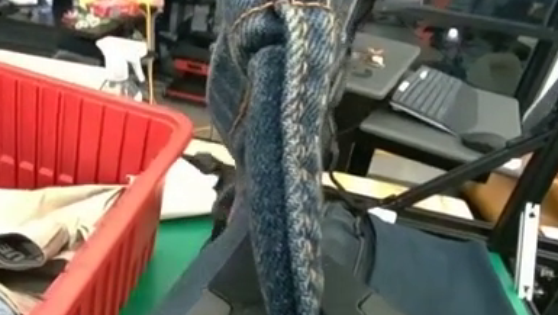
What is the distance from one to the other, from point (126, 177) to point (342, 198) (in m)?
0.424

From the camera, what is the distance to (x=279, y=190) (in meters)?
0.074

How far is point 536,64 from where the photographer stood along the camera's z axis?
3.494 metres

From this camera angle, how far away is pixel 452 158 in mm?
1077

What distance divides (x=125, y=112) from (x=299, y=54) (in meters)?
0.557

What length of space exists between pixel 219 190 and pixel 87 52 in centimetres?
164.1

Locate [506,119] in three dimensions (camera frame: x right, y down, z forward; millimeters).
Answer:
(587, -97, 1316)

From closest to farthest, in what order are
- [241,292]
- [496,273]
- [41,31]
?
[241,292] < [496,273] < [41,31]

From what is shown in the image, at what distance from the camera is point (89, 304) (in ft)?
1.238

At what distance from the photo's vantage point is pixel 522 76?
3.634 meters

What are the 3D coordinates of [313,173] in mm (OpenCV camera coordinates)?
(5, 3, 76)

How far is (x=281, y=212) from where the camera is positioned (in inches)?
2.90

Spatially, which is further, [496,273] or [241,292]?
[496,273]

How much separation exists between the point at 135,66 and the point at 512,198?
0.648 m

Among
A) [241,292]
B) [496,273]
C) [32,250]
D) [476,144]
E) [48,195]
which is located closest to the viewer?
[241,292]

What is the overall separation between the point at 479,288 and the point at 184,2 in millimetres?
3367

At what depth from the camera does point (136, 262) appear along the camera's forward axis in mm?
556

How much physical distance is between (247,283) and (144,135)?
21.80 inches

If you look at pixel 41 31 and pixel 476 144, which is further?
pixel 41 31

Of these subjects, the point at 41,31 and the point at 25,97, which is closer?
the point at 25,97

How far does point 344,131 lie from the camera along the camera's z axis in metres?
1.158

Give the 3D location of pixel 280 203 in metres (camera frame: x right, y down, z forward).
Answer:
(0.000, 0.007, 0.074)

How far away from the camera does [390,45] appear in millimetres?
1502
